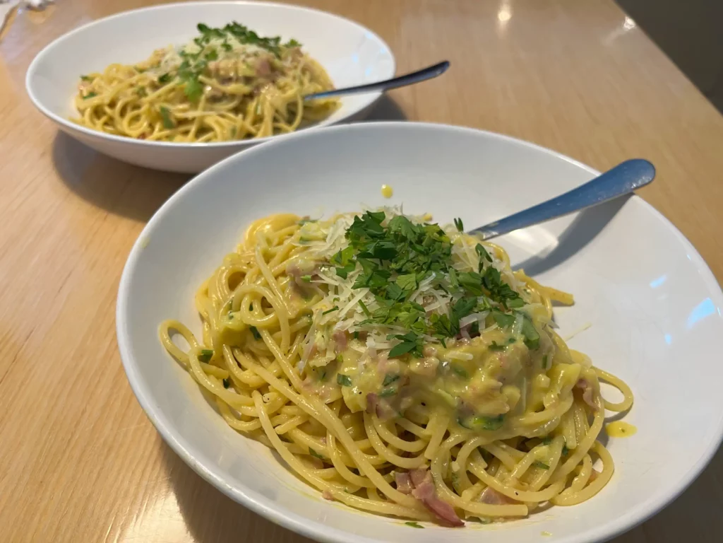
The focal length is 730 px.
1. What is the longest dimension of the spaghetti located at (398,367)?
6.9 in
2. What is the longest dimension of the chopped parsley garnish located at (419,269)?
3.4 in
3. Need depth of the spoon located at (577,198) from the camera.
13.9 in
